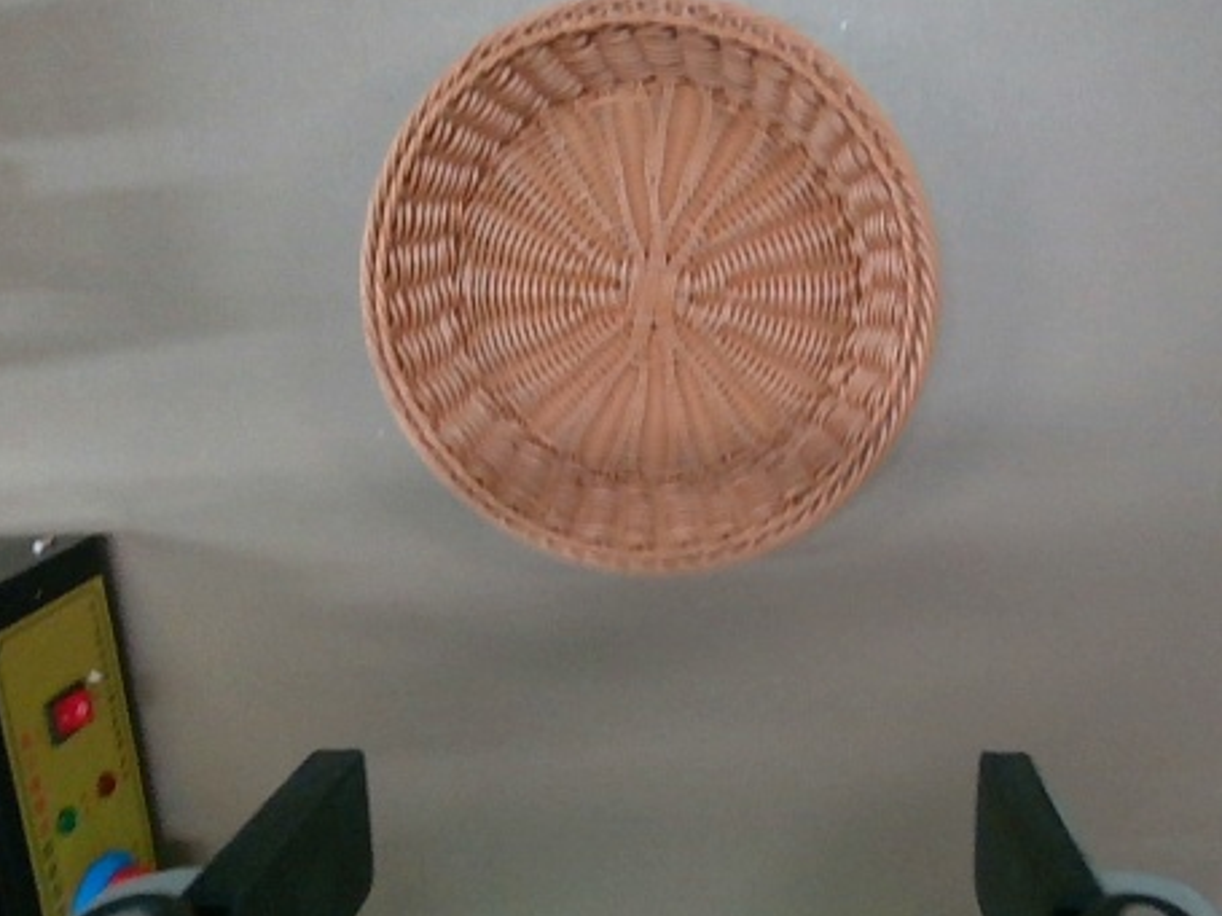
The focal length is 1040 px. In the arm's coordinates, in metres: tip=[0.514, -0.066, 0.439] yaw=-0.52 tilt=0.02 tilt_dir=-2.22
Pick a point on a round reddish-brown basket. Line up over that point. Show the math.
Round reddish-brown basket: pixel (653, 248)
Where the gripper would land: (735, 388)
Error right in the picture: about -0.043 m
Error up in the picture: about 0.078 m
Picture right, in the arm's axes = (cos(yaw), sin(yaw)) = (cos(-0.52), sin(-0.52)) = (0.868, -0.497)
Picture up, in the arm's axes = (-sin(yaw), cos(yaw)) = (0.497, 0.868)
Move = error right * picture right + error up * picture up = -0.043 * (0.868, -0.497) + 0.078 * (0.497, 0.868) = (0.001, 0.089) m
Target = tip + move = (0.514, -0.066) + (0.001, 0.089) = (0.515, 0.023) m
Distance to move = sqrt(0.001^2 + 0.089^2) = 0.089 m
Lined up before moving (within 0.02 m)? 0.089 >= 0.02, so no
